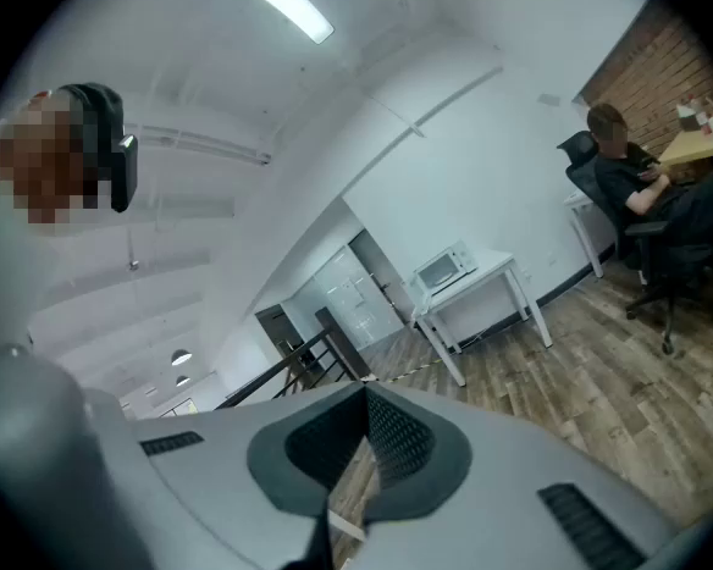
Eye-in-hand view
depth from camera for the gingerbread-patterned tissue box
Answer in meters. I can't answer that: there isn't a gingerbread-patterned tissue box in the photo.
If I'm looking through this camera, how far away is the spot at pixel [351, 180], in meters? ~1.90 metres
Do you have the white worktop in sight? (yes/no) yes
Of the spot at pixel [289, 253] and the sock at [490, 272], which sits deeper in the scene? No sock in view, so I can't say.
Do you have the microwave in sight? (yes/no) yes
